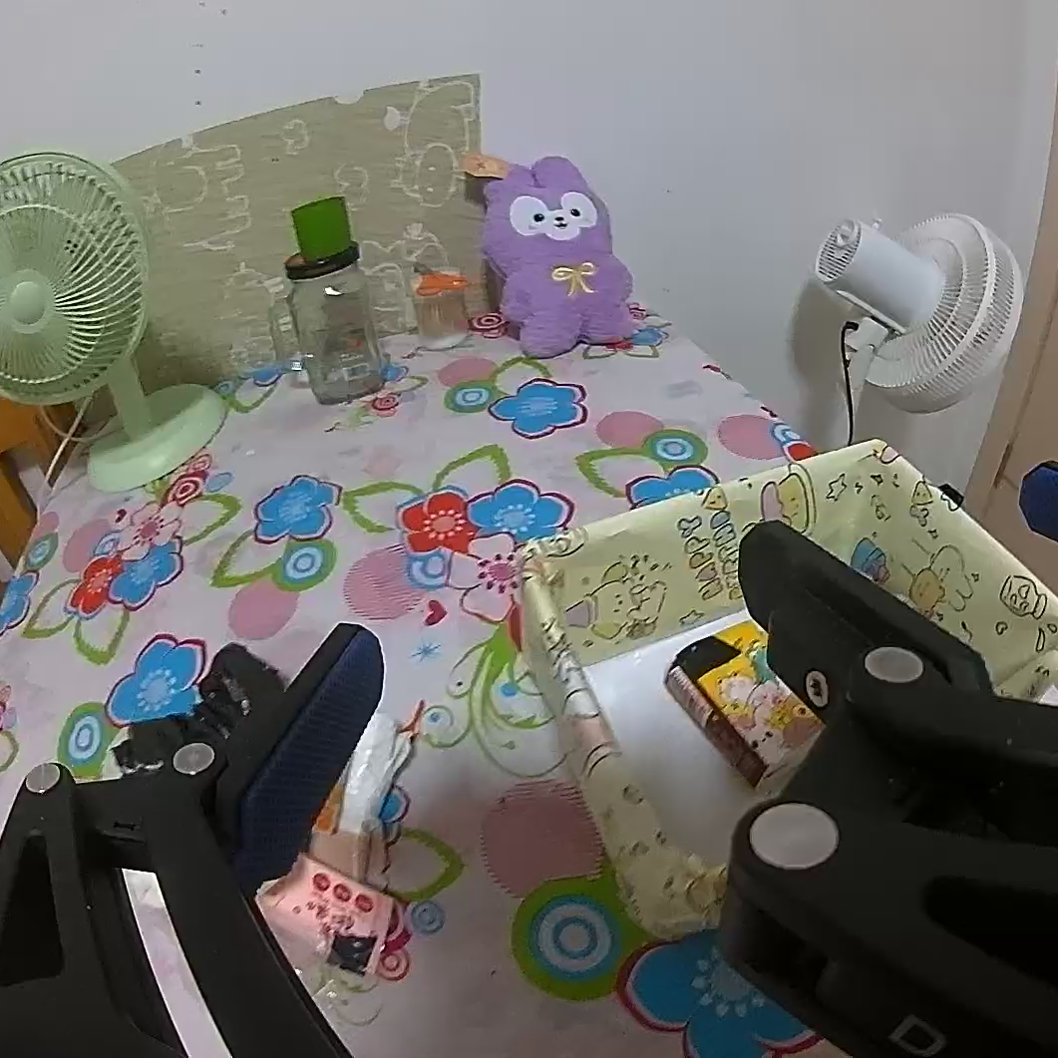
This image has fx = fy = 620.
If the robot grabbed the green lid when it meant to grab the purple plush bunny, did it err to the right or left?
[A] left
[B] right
A
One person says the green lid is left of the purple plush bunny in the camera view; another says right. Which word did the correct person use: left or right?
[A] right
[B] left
B
